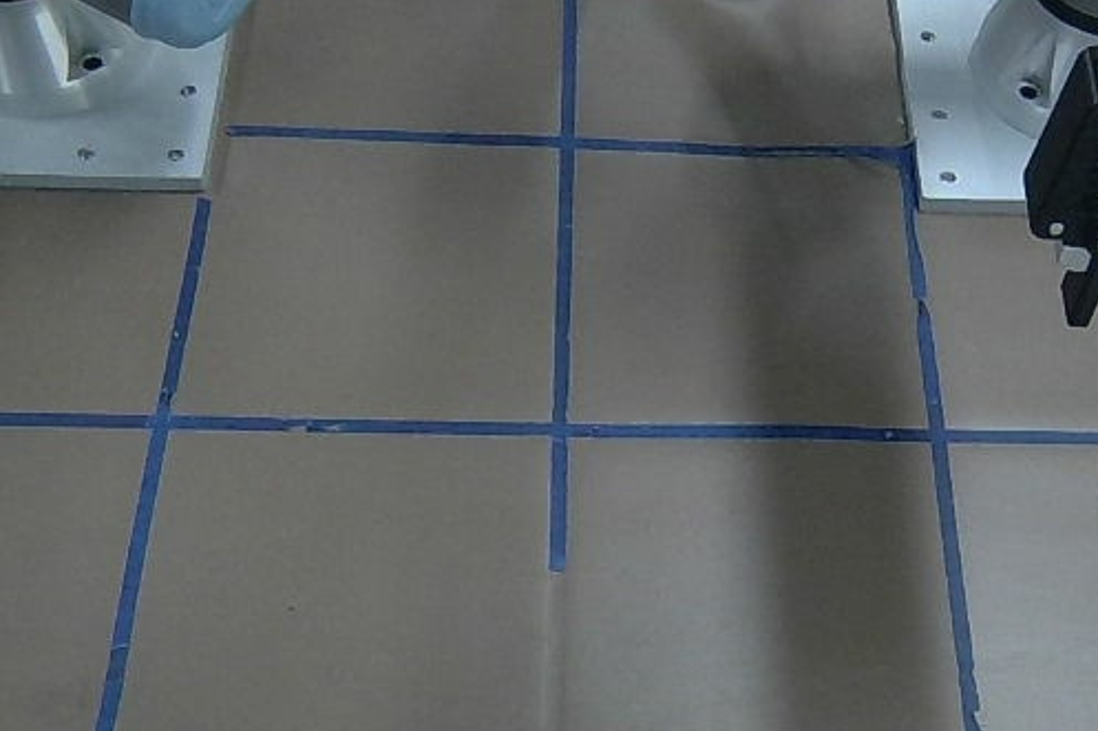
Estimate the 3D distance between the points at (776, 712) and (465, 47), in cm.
57.7
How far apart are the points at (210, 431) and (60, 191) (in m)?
0.23
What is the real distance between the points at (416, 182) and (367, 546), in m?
0.29
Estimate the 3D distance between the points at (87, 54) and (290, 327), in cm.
24.9
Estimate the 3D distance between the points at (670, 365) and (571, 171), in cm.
18.3
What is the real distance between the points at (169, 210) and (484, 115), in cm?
22.9
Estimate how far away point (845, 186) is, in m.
1.08
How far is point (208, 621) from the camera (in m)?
0.90
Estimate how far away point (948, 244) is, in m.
1.06
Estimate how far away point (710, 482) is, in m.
0.95
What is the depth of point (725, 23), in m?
1.15
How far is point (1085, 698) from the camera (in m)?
0.90
